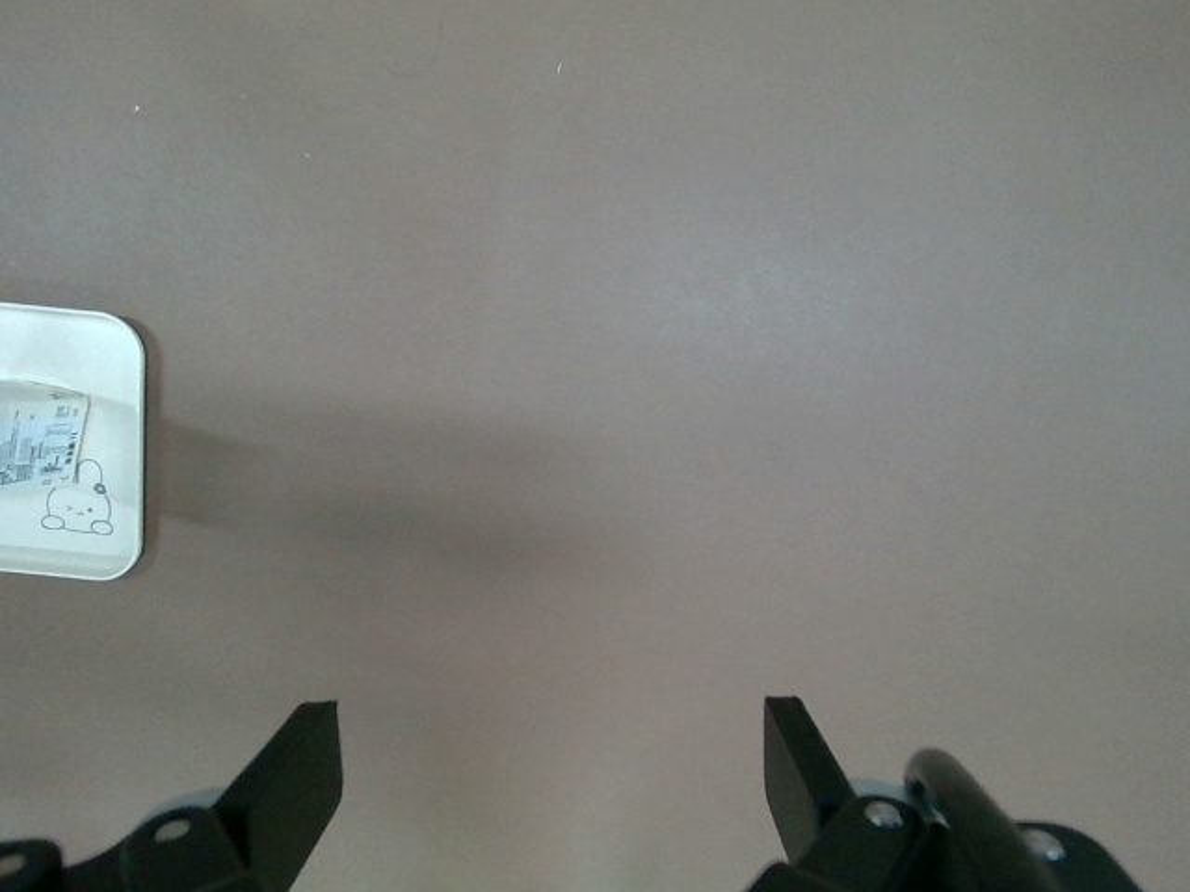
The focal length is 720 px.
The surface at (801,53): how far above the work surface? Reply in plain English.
The surface at (801,53) is 0 mm above the work surface.
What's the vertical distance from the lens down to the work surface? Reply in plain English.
The lens's height over the work surface is 569 mm.
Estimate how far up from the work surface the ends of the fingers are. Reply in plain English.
The tool tip's height over the work surface is 415 mm.
